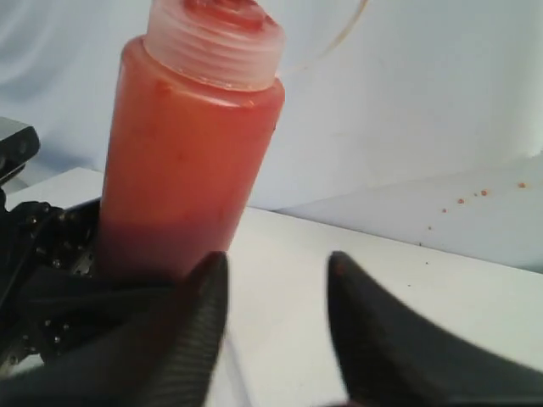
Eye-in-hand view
end effector aim correction toward the bottle - 20 mm left, 56 mm up
forward reach from fingertips to the bottle - 14 mm
